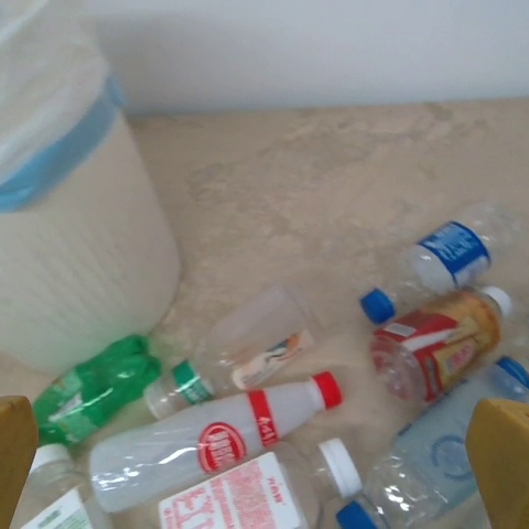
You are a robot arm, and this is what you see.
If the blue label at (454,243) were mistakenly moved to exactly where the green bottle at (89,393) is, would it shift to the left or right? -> left
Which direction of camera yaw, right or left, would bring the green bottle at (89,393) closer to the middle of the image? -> left
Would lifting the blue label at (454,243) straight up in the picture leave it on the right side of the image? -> yes
